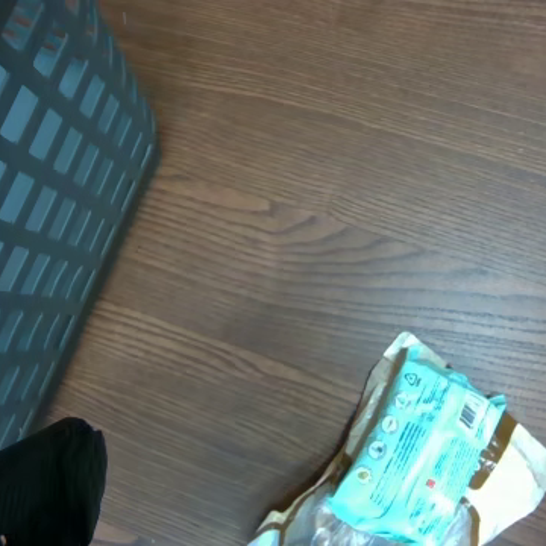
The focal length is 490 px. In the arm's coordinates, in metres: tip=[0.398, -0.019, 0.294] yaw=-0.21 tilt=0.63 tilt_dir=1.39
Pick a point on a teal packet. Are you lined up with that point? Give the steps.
Teal packet: pixel (401, 490)
Where the gripper would land if lowered straight down: (338, 383)
Gap right in the picture ≈ 0.043 m
Gap up in the picture ≈ -0.068 m
Picture right, in the arm's axes = (cos(yaw), sin(yaw)) = (cos(-0.21), sin(-0.21)) = (0.978, -0.208)
Picture up, in the arm's axes = (-sin(yaw), cos(yaw)) = (0.208, 0.978)
Move = gap right × picture right + gap up × picture up = 0.043 × (0.978, -0.208) + (-0.068) × (0.208, 0.978) = (0.028, -0.075) m
New position = tip + move = (0.398, -0.019) + (0.028, -0.075) = (0.426, -0.094) m
Distance to move = √(0.028² + (-0.075)²) = 0.080 m
Lined up (within 0.02 m)? 0.080 ≥ 0.02, so no
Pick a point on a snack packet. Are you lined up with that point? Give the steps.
Snack packet: pixel (442, 470)
Where the gripper would land if lowered straight down: (338, 383)
Gap right in the picture ≈ 0.071 m
Gap up in the picture ≈ -0.055 m
Picture right, in the arm's axes = (cos(yaw), sin(yaw)) = (cos(-0.21), sin(-0.21)) = (0.978, -0.208)
Picture up, in the arm's axes = (-sin(yaw), cos(yaw)) = (0.208, 0.978)
Move = gap right × picture right + gap up × picture up = 0.071 × (0.978, -0.208) + (-0.055) × (0.208, 0.978) = (0.058, -0.069) m
New position = tip + move = (0.398, -0.019) + (0.058, -0.069) = (0.456, -0.088) m
Distance to move = √(0.058² + (-0.069)²) = 0.090 m
Lined up (within 0.02 m)? 0.090 ≥ 0.02, so no
